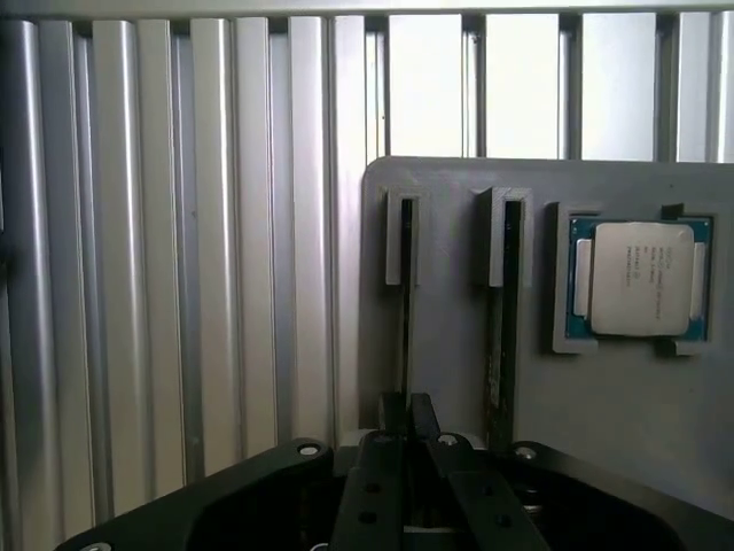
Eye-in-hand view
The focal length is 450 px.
<question>Tell me the distance between the camera and the spot at x=342, y=125. Report lengths in centimeters.</question>
<answer>19 cm</answer>
<question>Compute the depth of the CPU at x=639, y=280 in camera coordinates. Report lengths in centimeters.</question>
<answer>17 cm</answer>
<question>From this vantage point, how far off is the spot at x=693, y=206 (centimeters)?</question>
<answer>17 cm</answer>
<question>Find the depth of the spot at x=501, y=386. Report lengths in centimeters.</question>
<answer>17 cm</answer>
<question>How far into the scene is the spot at x=210, y=451, counting from the camera (centimeters)?</question>
<answer>19 cm</answer>
<question>What's the depth to the spot at x=36, y=43 (centimeters)?</question>
<answer>18 cm</answer>
